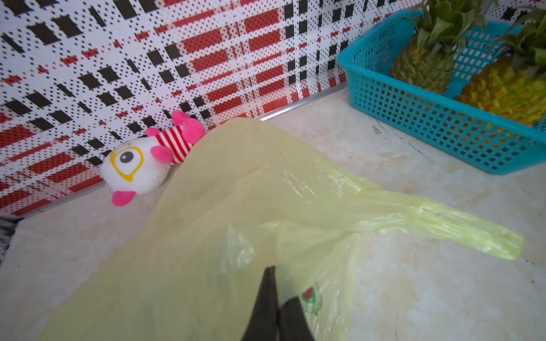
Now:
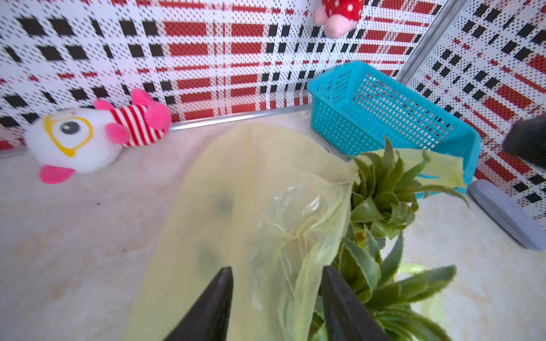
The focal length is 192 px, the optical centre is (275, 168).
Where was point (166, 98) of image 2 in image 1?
[202, 113]
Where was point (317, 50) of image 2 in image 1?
[346, 15]
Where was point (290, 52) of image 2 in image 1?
[313, 28]
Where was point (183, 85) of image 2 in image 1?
[213, 96]
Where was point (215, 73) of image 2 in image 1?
[239, 77]
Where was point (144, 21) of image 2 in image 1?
[166, 46]
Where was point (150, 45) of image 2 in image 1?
[176, 67]
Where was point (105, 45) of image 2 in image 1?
[142, 79]
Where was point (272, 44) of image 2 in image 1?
[291, 27]
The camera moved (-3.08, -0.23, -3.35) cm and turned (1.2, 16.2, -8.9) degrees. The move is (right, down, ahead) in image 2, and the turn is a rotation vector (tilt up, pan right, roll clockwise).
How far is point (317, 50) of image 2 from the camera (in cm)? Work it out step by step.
Match in image 1: (346, 15)
Lens distortion: small, but non-square pixels can throw off triangulation
Depth ≈ 49.1 cm
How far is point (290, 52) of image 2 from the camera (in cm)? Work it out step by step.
Match in image 1: (313, 28)
Lens distortion: small, but non-square pixels can throw off triangulation
Depth ≈ 46.3 cm
